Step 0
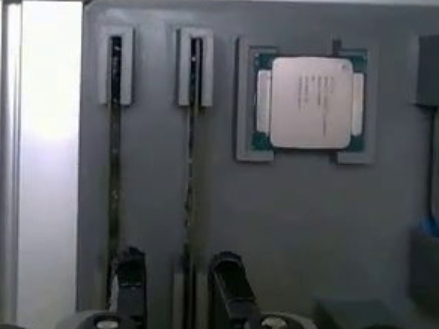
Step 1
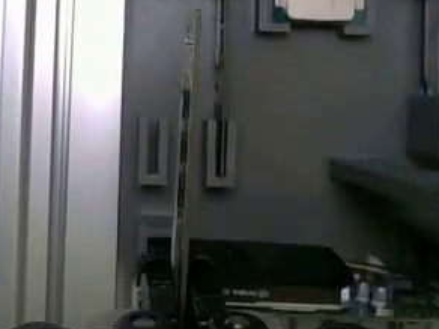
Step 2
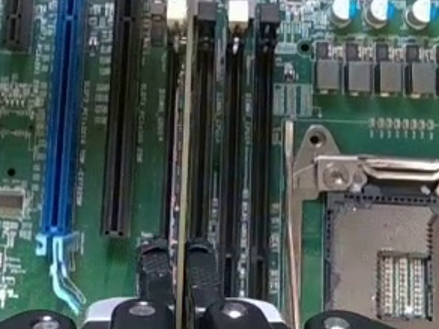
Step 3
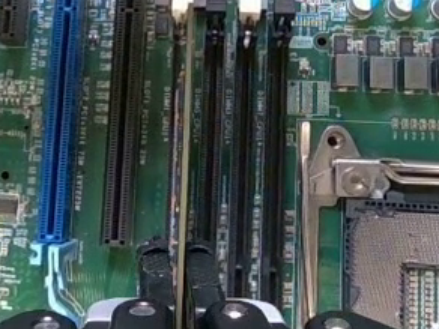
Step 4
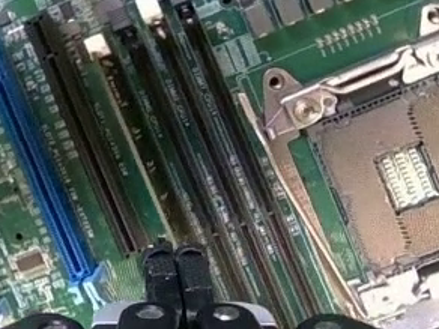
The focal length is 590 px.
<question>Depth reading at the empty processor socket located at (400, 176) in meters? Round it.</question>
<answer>0.21</answer>
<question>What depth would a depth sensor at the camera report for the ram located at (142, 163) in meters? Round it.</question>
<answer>0.20</answer>
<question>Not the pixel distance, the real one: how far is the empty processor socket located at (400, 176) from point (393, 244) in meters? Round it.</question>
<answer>0.02</answer>
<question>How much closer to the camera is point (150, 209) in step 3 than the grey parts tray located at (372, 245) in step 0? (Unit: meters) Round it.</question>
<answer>0.11</answer>
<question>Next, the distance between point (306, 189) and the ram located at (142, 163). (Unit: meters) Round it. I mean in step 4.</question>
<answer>0.06</answer>
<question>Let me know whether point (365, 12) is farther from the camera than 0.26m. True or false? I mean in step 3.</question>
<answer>False</answer>
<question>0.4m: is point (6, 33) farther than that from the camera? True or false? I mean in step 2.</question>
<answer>False</answer>
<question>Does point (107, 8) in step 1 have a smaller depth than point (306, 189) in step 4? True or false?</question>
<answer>False</answer>
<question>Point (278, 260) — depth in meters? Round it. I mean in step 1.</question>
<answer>0.30</answer>
